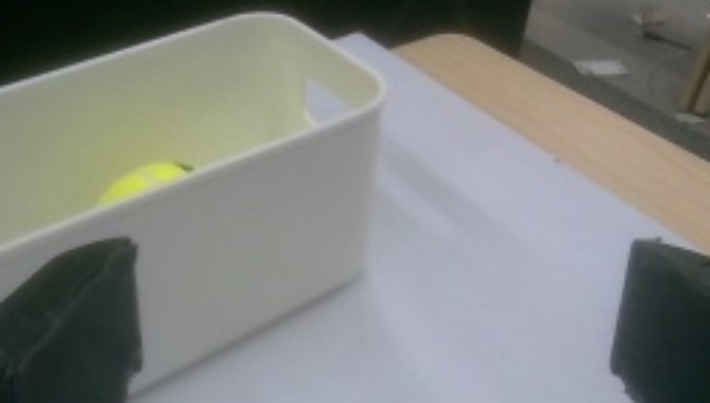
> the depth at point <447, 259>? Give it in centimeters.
Roughly 29.6 cm from the viewpoint.
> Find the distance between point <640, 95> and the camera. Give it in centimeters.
Maybe 172.9 cm.
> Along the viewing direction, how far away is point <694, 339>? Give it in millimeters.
That's 84 mm.
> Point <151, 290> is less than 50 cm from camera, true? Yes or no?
Yes
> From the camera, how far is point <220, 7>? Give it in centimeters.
It's about 116.9 cm away.
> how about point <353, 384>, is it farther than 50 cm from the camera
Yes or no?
No
